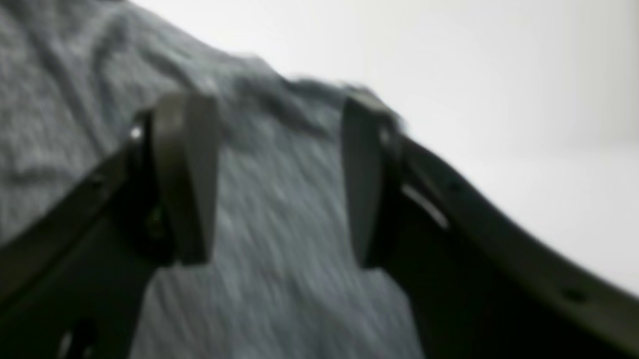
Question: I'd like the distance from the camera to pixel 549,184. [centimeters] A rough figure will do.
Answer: 23

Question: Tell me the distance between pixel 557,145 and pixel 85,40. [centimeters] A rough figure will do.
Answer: 26

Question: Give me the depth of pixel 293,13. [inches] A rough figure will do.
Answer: 9

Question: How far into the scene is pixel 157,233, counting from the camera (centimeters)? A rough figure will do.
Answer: 9

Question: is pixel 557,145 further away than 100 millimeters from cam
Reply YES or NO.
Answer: YES

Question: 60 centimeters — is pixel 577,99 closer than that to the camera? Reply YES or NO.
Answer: YES

